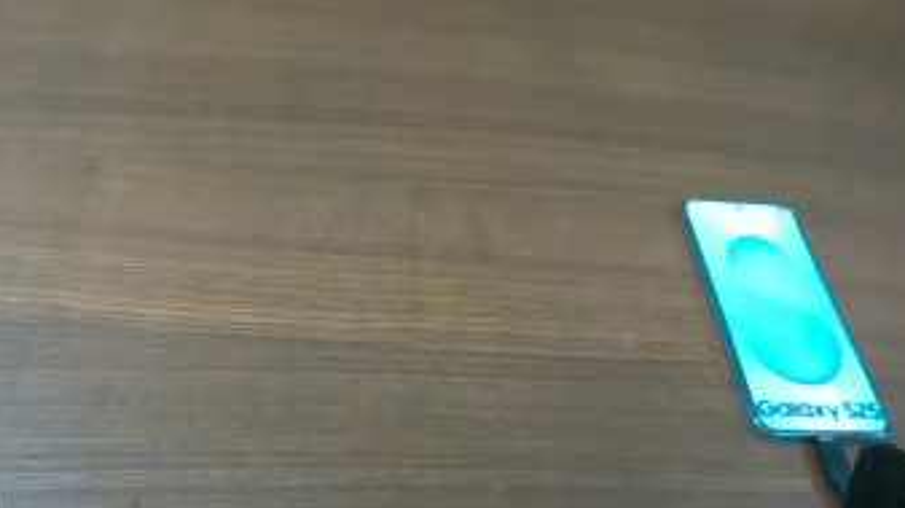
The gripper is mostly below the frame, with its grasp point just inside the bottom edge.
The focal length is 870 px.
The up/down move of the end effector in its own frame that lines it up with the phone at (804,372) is 19.9 cm down.
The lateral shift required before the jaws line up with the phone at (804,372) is 18.6 cm to the right.
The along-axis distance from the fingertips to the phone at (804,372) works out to 27.2 cm.
